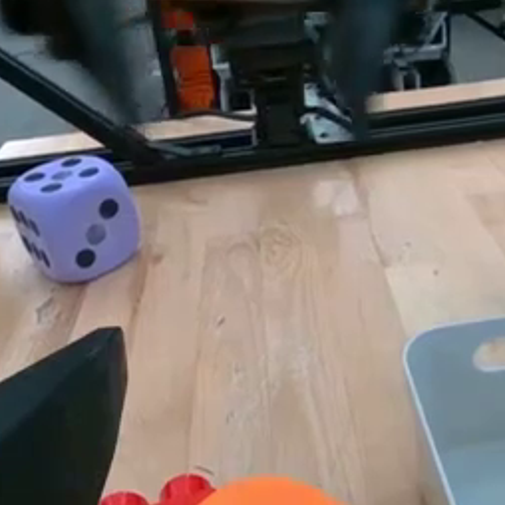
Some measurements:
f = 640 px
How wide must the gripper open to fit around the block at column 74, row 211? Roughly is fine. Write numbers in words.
four inches

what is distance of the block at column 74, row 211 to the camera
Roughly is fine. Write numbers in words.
nineteen inches

